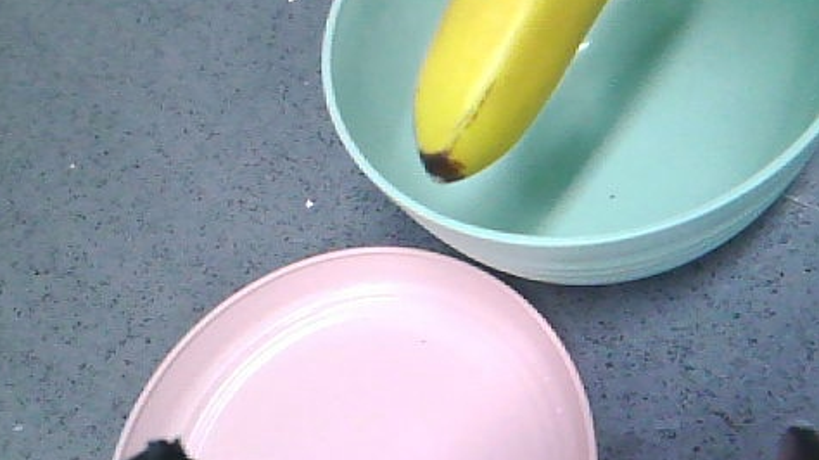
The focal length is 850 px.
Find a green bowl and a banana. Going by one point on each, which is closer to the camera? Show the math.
Green bowl: at (719, 61), depth ≈ 36.7 cm
Banana: at (522, 9), depth ≈ 24.4 cm
Depths: 24.4 < 36.7
Closer: banana
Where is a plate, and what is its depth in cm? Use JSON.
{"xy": [380, 414], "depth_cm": 35.5}
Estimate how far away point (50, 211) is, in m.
0.45
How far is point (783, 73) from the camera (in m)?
0.33
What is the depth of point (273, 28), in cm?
47.5
